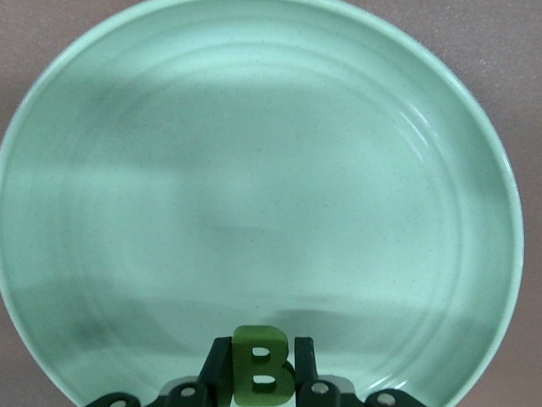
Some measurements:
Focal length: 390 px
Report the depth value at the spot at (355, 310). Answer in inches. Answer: approx. 6.6in
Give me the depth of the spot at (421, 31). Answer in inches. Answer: approx. 5.5in
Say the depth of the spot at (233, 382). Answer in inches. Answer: approx. 5.8in
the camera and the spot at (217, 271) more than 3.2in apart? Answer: yes
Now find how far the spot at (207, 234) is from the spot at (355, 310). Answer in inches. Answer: approx. 2.8in
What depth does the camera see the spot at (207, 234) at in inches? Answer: approx. 6.5in
